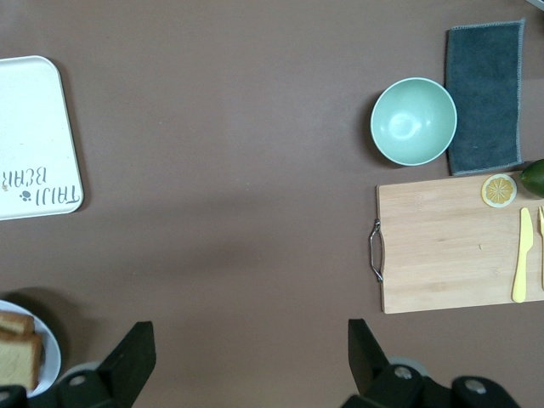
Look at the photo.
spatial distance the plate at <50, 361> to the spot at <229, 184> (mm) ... 467
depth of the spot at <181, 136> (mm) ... 564
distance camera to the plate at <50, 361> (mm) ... 602
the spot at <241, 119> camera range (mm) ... 558
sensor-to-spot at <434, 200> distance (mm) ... 565
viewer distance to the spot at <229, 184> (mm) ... 575
